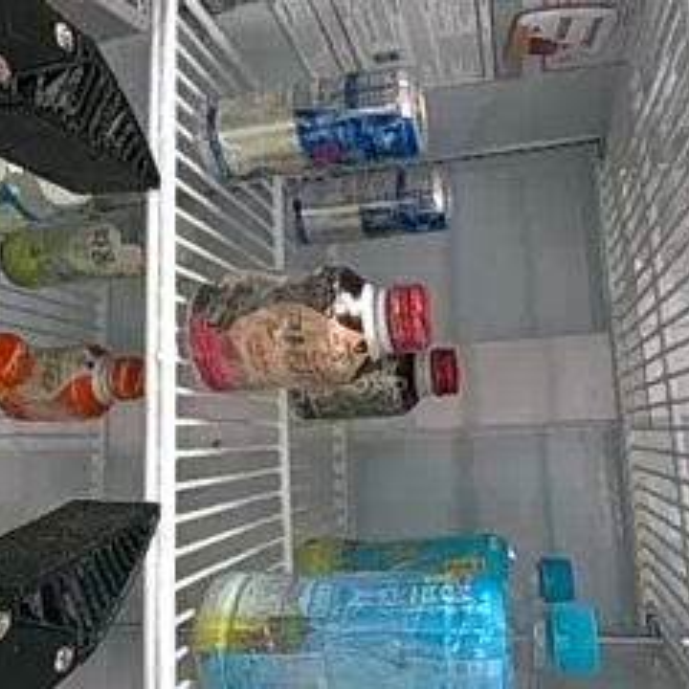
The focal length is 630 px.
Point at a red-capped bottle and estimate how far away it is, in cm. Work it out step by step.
Location: (406, 380)
Opposite edges: (303, 418), (458, 365)
Size in pixels = √((458 - 303)² + (418 - 365)²) = 164 px
Actual size ≈ 12.8 cm
Depth = focal length × actual size / size in pixels = 630 × 12.8 / 164 = 49.2 cm
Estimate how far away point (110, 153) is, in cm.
15.3
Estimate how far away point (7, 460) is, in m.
0.62
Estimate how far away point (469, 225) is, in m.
0.66
